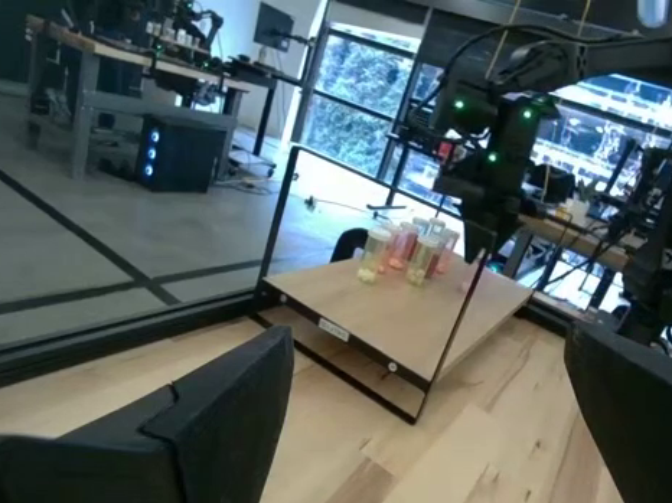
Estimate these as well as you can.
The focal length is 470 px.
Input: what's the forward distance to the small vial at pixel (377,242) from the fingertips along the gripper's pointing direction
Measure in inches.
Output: 17.0 in
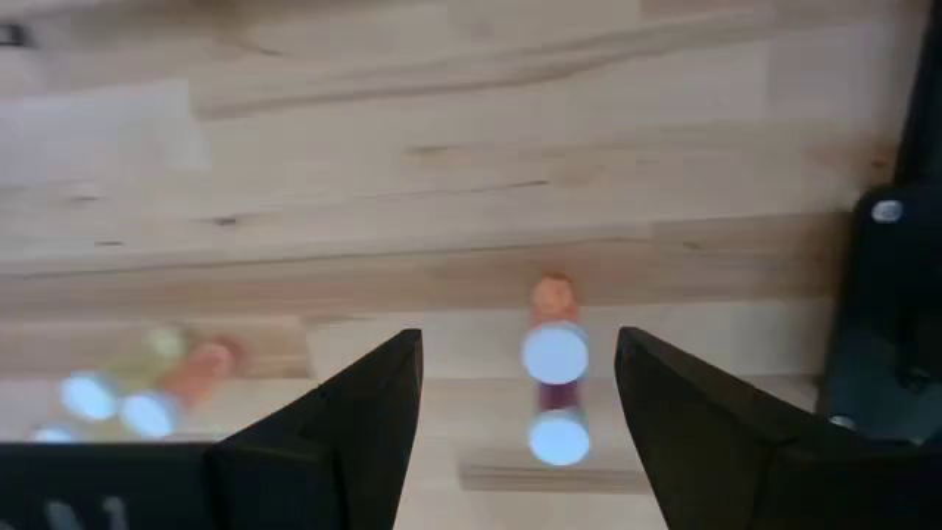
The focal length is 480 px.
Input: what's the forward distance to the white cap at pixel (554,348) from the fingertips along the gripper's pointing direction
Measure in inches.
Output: 2.9 in
